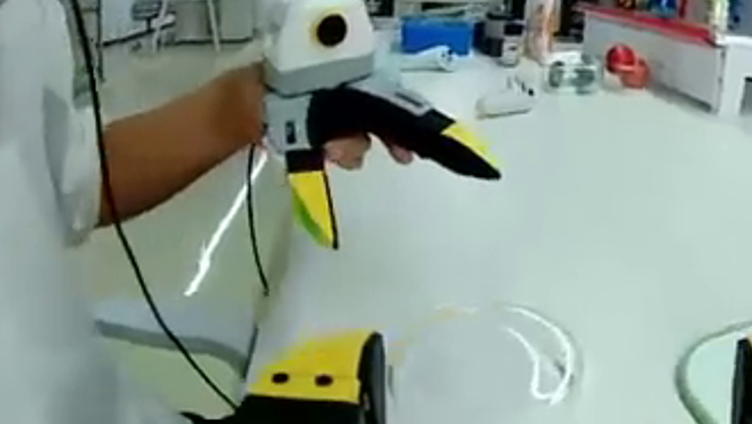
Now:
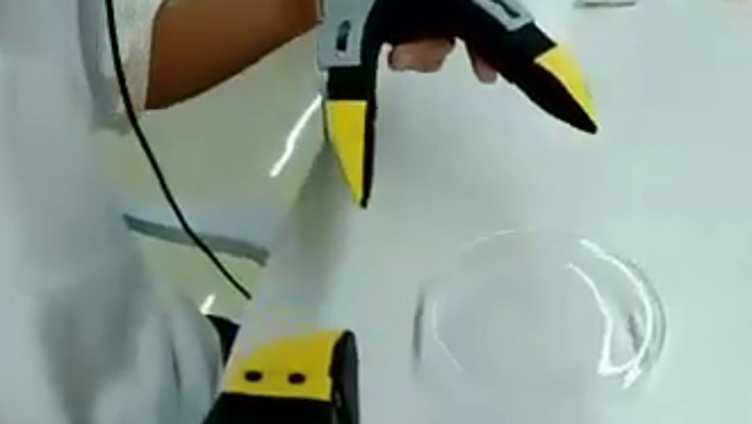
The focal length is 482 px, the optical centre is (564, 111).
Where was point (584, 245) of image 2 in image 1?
[511, 309]
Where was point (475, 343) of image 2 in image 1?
[436, 385]
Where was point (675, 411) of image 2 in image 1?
[603, 416]
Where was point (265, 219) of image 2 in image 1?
[224, 318]
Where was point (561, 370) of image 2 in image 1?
[507, 397]
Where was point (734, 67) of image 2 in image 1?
[622, 156]
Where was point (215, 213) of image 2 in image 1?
[174, 314]
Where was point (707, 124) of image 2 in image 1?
[601, 206]
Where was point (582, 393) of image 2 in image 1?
[526, 411]
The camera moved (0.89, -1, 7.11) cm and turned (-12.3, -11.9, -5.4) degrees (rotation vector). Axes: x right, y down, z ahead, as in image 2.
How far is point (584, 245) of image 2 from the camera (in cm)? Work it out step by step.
Same point in image 1: (511, 309)
Lens distortion: too large to triangulate
Depth ≈ 26.1 cm
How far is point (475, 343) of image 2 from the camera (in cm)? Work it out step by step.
Same point in image 1: (436, 385)
Lens distortion: too large to triangulate
Depth ≈ 19.4 cm
